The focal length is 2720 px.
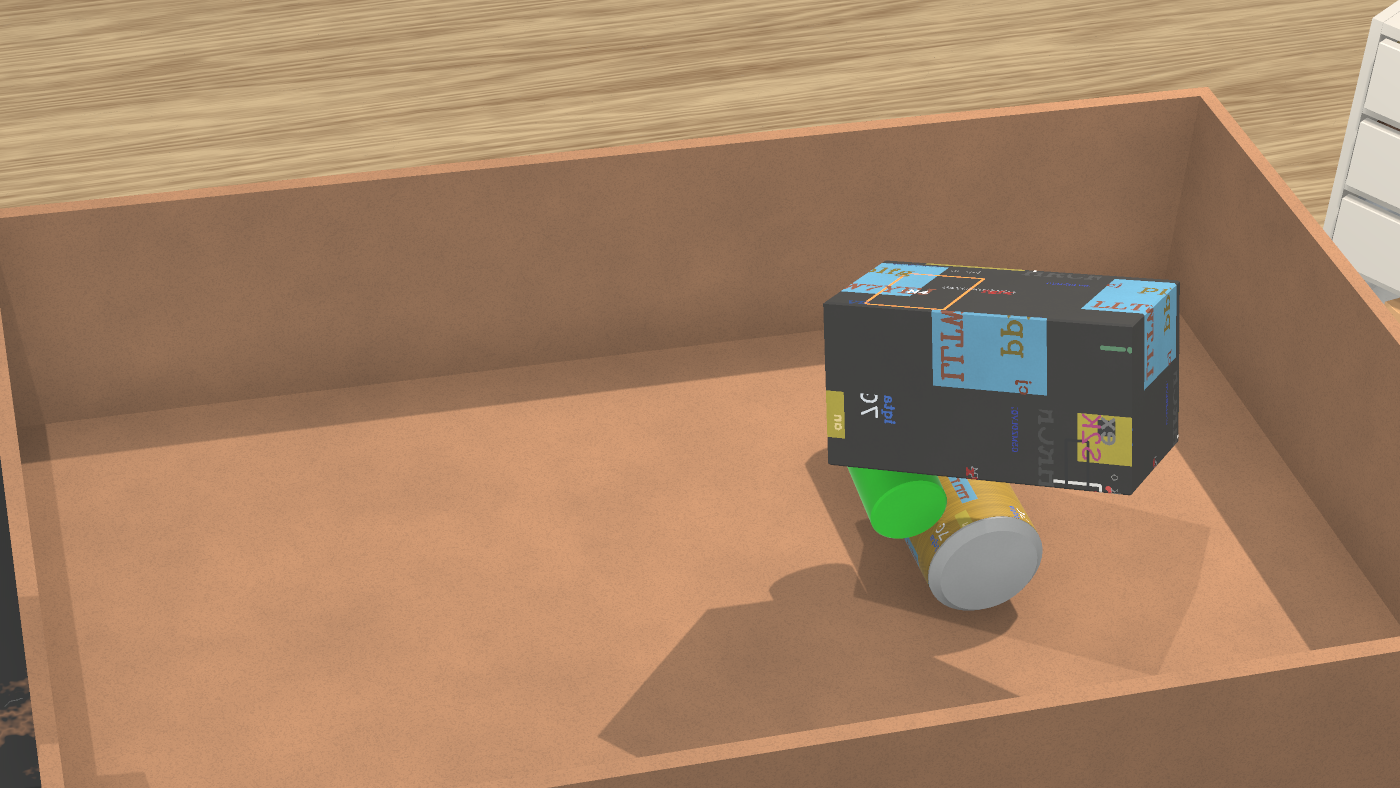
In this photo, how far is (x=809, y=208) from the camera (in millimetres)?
1325

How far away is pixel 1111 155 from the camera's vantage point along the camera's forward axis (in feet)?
4.45

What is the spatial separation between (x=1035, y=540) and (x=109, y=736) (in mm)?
403

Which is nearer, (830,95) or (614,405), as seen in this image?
(614,405)

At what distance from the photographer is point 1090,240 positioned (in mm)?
1386

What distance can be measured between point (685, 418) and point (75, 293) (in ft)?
0.96

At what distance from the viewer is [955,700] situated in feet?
3.82

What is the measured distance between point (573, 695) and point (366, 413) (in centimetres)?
21.5

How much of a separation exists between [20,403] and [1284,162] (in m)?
2.19

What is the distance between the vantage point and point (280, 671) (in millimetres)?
1154

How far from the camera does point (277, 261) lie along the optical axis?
1.26 m

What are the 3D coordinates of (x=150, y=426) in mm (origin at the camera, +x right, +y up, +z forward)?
(-258, -15, 1281)

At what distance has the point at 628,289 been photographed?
1.32m

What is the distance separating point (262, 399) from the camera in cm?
130.2

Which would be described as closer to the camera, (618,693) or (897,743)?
(897,743)

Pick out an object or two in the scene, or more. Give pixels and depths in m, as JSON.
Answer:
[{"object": "box", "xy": [1003, 375], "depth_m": 1.092}]

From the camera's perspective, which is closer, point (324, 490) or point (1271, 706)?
point (1271, 706)

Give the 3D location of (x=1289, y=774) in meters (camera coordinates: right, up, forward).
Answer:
(0.228, -0.147, 1.056)
